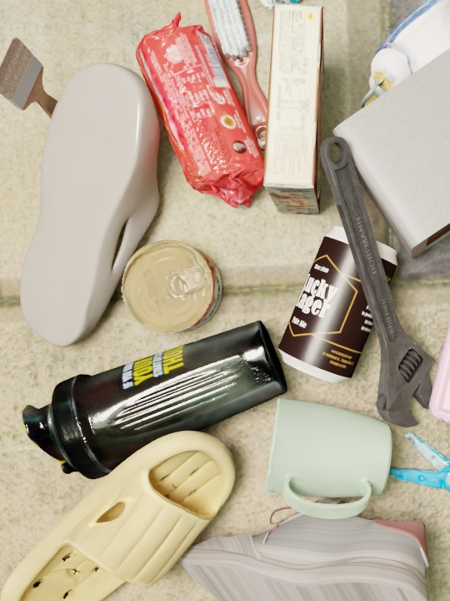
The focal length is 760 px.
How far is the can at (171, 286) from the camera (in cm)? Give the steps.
Opposite edges: (121, 286), (222, 286)
Physical span parallel to the image plane ~ 9.4 cm
Apparent span = 222 - 121 = 101 px
Depth = focal length * physical span / apparent span = 760 * 9.4 / 101 = 70.7 cm
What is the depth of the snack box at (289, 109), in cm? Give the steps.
Opposite edges: (297, 4), (292, 213)
Physical span parallel to the image plane ~ 17.9 cm
Apparent span = sqrt((297 - 292)**2 + (213 - 4)**2) = 209 px
Depth = focal length * physical span / apparent span = 760 * 17.9 / 209 = 65.1 cm
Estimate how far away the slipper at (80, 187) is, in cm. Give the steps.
Opposite edges: (121, 65), (71, 344)
Physical span parallel to the image plane ~ 26.4 cm
Apparent span = sqrt((121 - 71)**2 + (344 - 65)**2) = 283 px
Depth = focal length * physical span / apparent span = 760 * 26.4 / 283 = 70.9 cm
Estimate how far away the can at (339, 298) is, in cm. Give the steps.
Opposite edges: (378, 241), (321, 379)
Physical span parallel to the image plane ~ 13.3 cm
Apparent span = sqrt((378 - 321)**2 + (379 - 241)**2) = 149 px
Depth = focal length * physical span / apparent span = 760 * 13.3 / 149 = 67.8 cm
